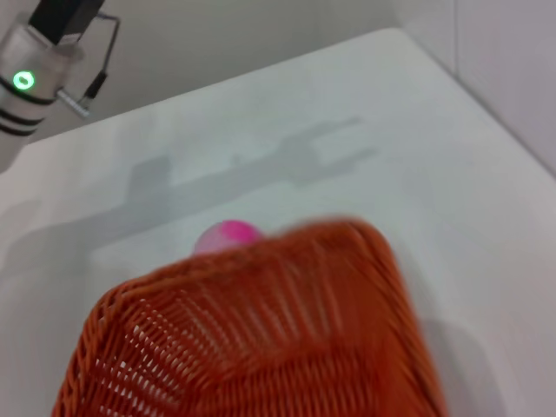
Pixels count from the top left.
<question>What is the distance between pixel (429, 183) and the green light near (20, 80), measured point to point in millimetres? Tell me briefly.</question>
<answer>380 mm or so.</answer>
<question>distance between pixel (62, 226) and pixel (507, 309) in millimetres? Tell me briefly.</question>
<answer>Around 485 mm.</answer>
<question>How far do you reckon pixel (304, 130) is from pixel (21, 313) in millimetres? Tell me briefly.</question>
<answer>~367 mm</answer>
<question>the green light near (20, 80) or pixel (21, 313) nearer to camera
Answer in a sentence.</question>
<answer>Pretty sure it's the green light near (20, 80).</answer>
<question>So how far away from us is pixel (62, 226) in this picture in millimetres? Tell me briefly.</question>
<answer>Estimated at 621 mm.</answer>
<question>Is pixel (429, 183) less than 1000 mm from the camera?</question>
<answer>Yes</answer>
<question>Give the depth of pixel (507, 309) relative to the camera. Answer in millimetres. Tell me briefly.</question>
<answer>404 mm from the camera.</answer>
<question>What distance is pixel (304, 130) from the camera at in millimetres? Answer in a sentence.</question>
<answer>It's 639 mm away.</answer>
